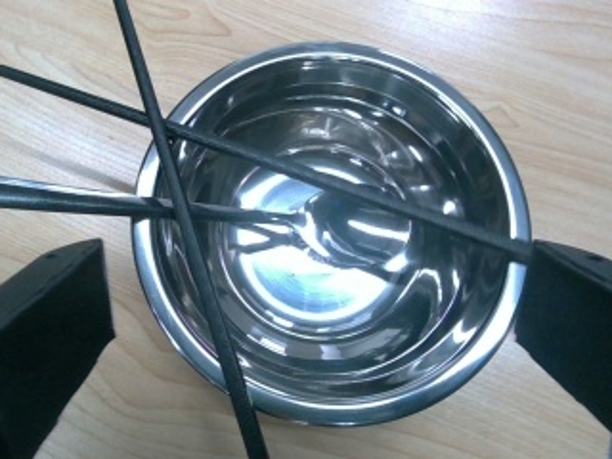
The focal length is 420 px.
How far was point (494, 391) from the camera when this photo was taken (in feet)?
0.596

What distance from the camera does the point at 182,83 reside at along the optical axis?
0.683 ft

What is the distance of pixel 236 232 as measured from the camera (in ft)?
0.585

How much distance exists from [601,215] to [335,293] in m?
0.136

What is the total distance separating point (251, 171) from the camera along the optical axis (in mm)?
181

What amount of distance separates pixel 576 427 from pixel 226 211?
17.0cm

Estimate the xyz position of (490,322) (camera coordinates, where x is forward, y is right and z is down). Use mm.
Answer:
(138, 59, 30)

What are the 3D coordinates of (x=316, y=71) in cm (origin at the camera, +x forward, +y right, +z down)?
(16.5, 0.4, -6.2)

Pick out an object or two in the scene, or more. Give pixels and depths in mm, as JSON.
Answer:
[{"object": "metal spoon", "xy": [12, 192], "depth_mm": 110}, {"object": "shiny steel bowl", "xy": [463, 153], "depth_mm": 163}]

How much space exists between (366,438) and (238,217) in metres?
0.104

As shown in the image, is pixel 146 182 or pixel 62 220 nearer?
pixel 146 182

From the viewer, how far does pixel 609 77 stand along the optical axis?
0.760ft

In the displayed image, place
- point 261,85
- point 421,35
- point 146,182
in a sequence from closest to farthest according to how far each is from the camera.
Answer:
point 146,182
point 261,85
point 421,35

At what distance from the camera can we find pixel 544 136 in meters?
0.218

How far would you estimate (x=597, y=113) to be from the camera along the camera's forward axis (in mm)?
225

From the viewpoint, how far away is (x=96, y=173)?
191mm

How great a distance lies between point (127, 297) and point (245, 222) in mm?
64
